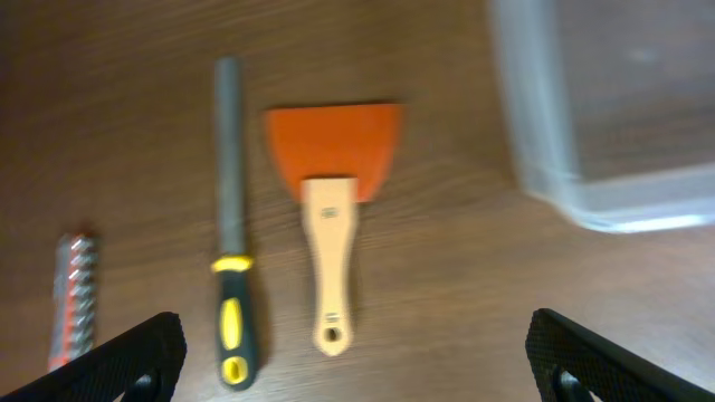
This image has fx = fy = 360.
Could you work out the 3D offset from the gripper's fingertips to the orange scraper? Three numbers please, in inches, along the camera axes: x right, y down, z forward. (-0.7, -3.1, 6.7)
